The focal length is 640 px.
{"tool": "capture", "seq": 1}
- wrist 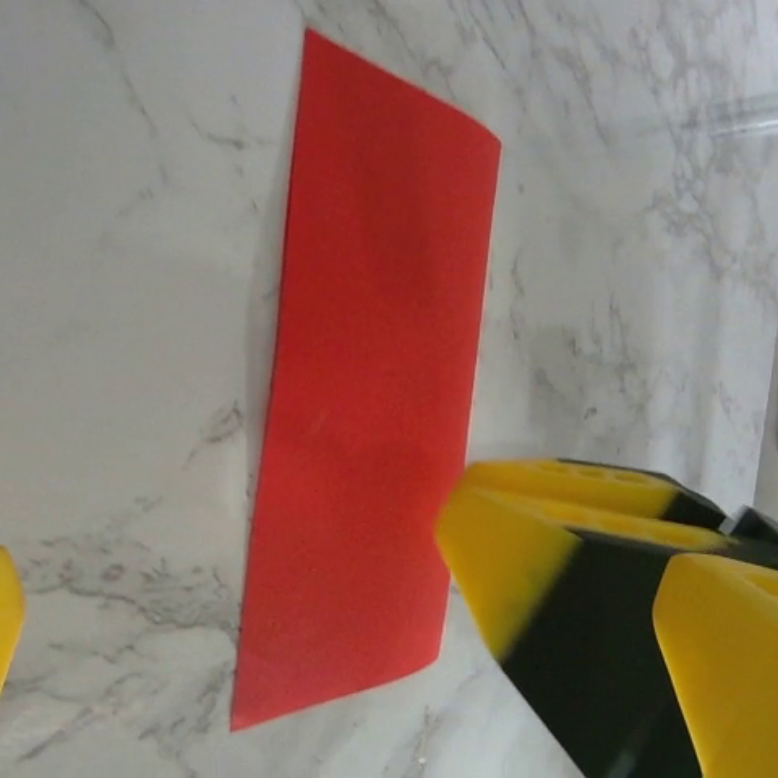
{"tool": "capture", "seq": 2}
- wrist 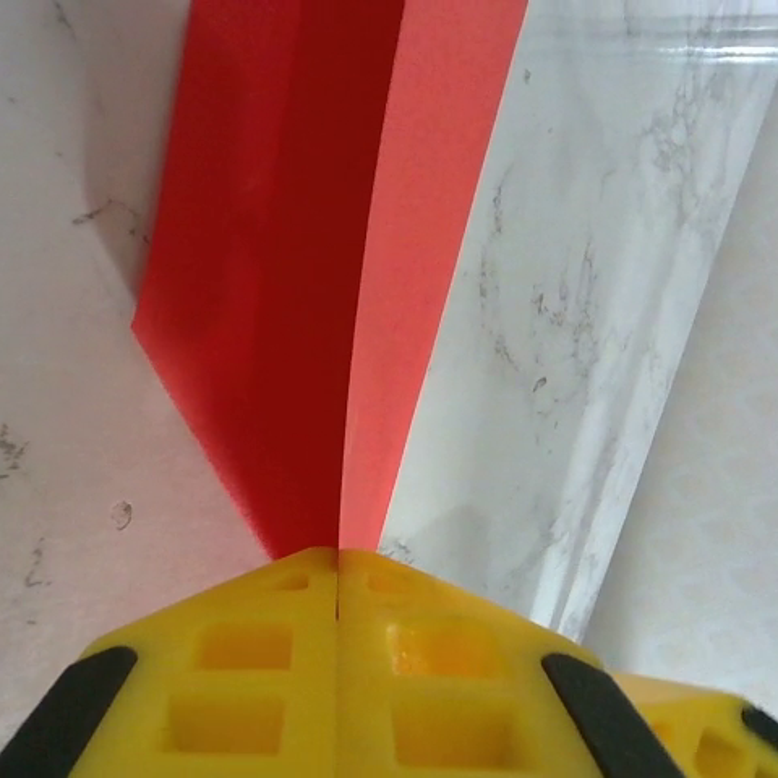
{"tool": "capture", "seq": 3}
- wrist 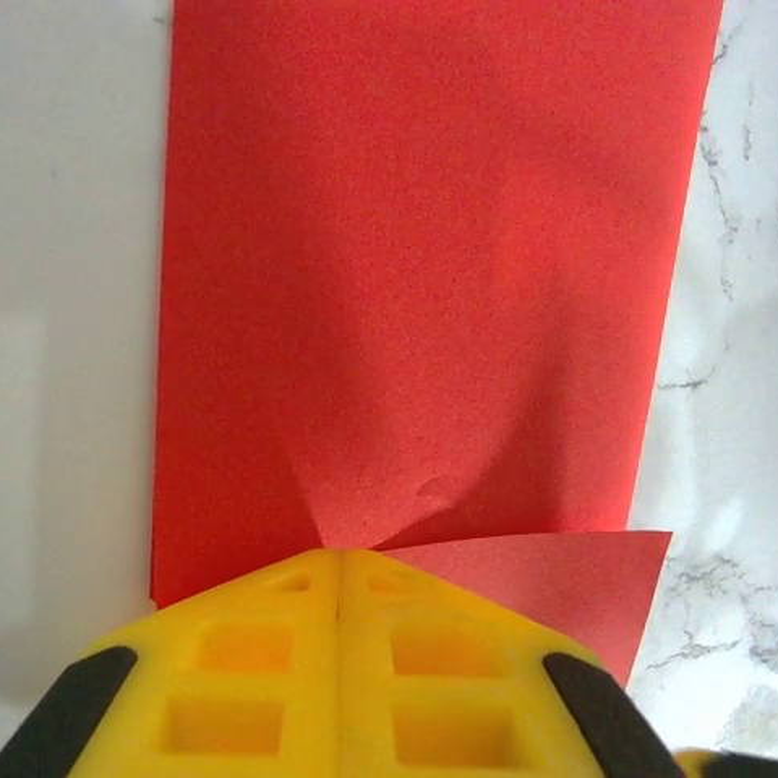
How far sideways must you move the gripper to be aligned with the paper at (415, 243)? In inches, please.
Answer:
0.4 in right
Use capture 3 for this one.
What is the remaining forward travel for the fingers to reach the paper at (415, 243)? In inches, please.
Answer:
0.7 in
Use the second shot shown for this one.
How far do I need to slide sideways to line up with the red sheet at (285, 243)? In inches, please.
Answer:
0.3 in left
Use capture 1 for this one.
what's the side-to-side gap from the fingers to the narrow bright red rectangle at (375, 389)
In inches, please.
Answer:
0.4 in right
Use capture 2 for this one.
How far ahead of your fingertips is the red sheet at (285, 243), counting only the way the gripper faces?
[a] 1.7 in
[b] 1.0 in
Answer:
[b] 1.0 in
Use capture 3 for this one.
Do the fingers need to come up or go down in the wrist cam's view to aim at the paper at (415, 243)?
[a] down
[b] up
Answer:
[b] up
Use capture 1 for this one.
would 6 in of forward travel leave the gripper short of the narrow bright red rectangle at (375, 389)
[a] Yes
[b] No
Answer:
[b] No
